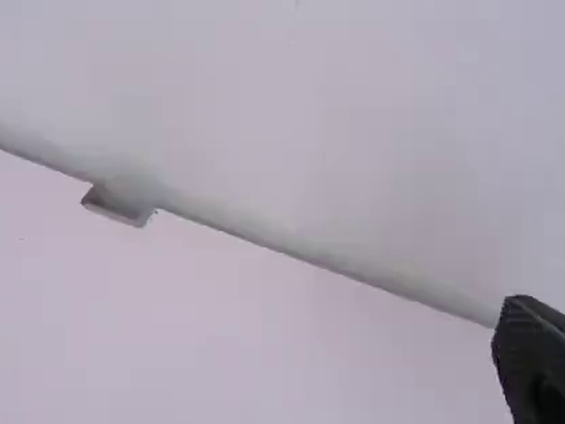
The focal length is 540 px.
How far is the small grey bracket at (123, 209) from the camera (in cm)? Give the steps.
Physical span ≈ 6.7 cm
Edge pixels: (85, 193), (147, 219)
Apparent span = √((147 − 85)² + (219 − 193)²) = 67 px
Distance from the camera = focal length × physical span / apparent span = 540 × 6.7 / 67 = 54.0 cm
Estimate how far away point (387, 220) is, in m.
0.469
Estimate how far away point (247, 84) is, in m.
0.436
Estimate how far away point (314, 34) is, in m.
0.393
